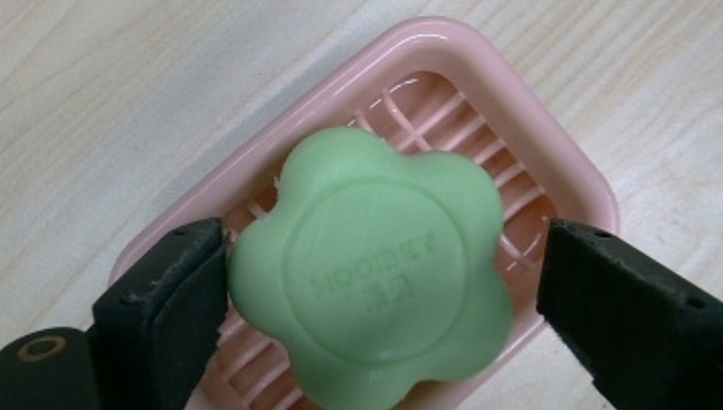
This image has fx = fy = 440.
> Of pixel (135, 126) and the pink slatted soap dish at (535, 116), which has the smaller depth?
The pink slatted soap dish at (535, 116).
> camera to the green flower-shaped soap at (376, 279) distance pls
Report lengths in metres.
0.091 m.
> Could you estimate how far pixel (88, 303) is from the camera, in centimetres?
13.7 cm.
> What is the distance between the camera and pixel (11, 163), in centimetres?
13.8 cm.
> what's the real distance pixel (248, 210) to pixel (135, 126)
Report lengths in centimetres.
5.6 cm.
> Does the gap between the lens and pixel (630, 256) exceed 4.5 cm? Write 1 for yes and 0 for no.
1
